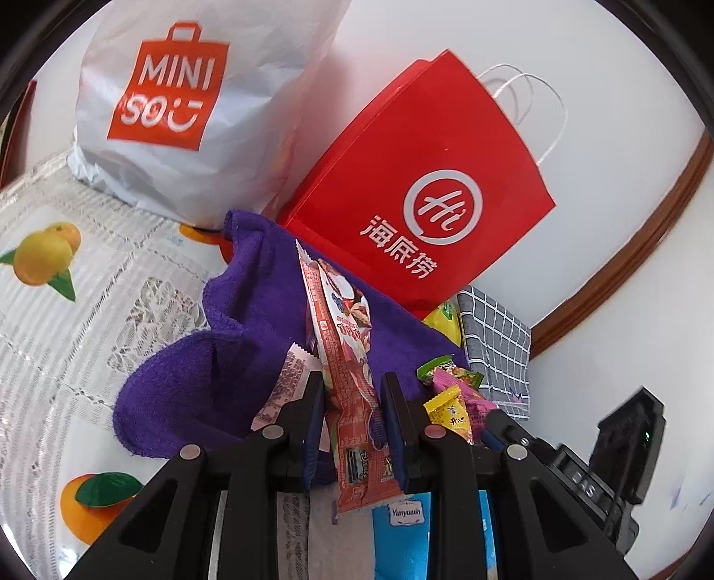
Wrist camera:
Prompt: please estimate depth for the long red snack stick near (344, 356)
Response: 10.7 centimetres

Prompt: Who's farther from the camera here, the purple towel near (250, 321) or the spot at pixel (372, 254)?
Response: the spot at pixel (372, 254)

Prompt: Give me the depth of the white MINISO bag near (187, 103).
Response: 12.5 centimetres

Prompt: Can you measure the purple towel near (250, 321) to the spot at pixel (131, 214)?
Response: 14.8 centimetres

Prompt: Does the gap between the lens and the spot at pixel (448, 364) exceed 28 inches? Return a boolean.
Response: false

